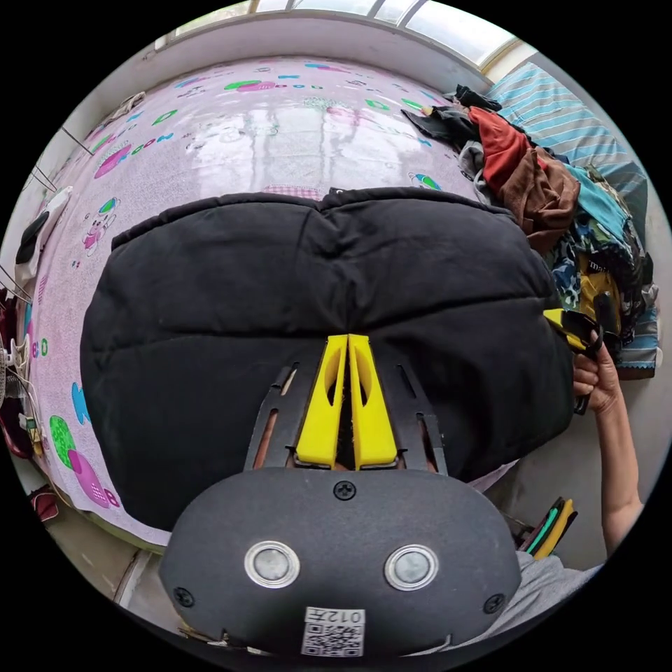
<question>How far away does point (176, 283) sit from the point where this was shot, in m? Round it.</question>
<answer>It's roughly 0.13 m from the lens.</answer>
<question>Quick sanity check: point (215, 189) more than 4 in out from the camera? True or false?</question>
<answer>true</answer>
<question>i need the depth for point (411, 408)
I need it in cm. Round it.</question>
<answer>Roughly 8 cm.</answer>
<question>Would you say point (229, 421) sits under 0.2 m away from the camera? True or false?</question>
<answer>true</answer>
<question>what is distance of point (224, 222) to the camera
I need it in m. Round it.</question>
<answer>It's 0.15 m away.</answer>
